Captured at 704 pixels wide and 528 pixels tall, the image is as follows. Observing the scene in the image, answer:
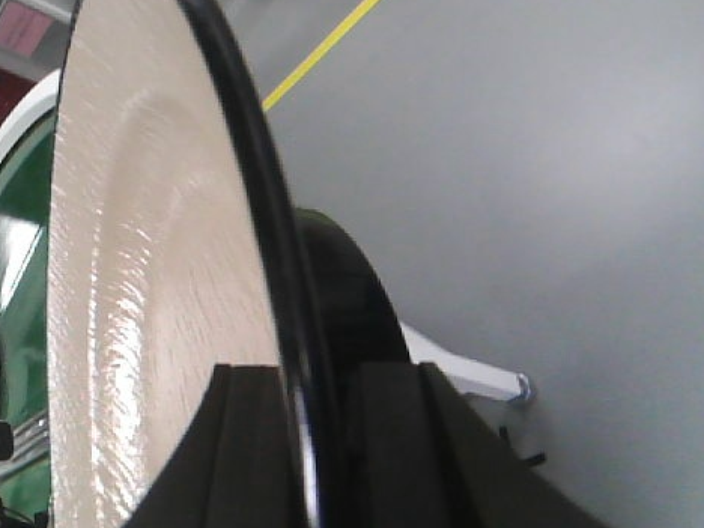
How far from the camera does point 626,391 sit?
4.468 feet

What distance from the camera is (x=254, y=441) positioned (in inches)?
3.63

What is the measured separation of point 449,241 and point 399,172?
28.5 centimetres

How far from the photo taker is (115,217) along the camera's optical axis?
230mm

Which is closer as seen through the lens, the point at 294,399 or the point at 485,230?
the point at 294,399

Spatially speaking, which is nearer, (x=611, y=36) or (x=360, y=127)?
(x=611, y=36)

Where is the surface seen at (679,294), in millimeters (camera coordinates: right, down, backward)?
(535, 48, -1267)

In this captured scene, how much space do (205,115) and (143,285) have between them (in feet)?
0.240

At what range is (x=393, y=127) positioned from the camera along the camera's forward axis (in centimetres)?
194.1

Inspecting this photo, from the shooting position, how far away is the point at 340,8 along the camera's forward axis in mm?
2196

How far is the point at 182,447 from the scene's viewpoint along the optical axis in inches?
3.64

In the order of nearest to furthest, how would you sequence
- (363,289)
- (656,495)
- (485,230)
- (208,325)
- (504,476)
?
(504,476) < (363,289) < (208,325) < (656,495) < (485,230)

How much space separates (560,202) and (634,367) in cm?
32.9

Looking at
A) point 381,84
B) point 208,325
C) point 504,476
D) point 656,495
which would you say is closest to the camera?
point 504,476

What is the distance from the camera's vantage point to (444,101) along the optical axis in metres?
1.806

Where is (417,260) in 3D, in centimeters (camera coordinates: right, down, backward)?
(14.8, -0.7, -171.2)

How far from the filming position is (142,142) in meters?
0.207

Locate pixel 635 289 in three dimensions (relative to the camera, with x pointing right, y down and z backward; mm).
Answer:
(492, 43, -1338)

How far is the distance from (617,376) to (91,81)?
1.305 m

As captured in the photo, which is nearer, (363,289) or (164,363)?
(363,289)

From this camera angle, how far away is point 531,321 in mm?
1445

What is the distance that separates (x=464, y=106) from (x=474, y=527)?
5.671 feet

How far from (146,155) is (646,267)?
48.50 inches
